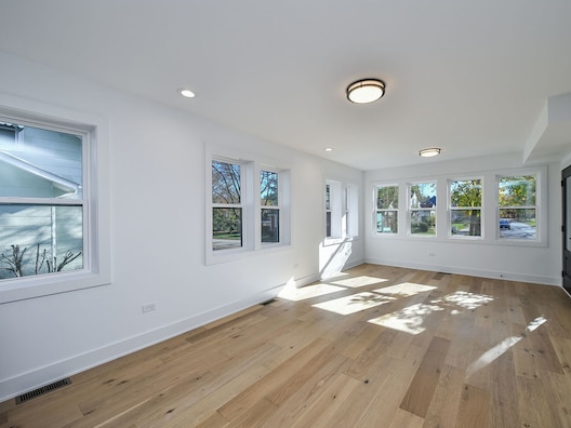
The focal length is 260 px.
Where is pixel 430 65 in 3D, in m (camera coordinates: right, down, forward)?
(1.19, -1.20, 2.00)

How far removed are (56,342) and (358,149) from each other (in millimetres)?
4579

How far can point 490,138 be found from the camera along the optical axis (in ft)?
12.5

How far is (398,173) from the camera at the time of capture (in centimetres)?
622

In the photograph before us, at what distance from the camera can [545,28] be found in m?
1.54

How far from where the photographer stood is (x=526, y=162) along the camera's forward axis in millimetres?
4375

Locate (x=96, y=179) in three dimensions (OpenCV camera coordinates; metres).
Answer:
(-1.71, -0.31, 2.55)

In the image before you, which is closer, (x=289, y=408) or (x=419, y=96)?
(x=289, y=408)

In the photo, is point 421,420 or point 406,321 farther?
point 406,321

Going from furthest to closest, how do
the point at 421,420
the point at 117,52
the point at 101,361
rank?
1. the point at 101,361
2. the point at 117,52
3. the point at 421,420

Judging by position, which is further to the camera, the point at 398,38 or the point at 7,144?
the point at 7,144

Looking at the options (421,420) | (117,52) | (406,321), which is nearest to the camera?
(421,420)

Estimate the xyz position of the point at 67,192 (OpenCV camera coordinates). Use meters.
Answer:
(-1.96, -0.19, 2.56)

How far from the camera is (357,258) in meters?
6.58

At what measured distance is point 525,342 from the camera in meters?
2.49

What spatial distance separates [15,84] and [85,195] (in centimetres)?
93

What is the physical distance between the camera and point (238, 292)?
3.70 m

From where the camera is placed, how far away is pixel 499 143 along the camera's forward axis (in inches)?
159

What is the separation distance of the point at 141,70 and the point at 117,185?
107 cm

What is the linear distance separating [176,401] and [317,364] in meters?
1.15

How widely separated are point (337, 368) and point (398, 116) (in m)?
2.84

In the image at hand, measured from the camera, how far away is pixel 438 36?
168cm

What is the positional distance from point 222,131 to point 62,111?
1586 millimetres
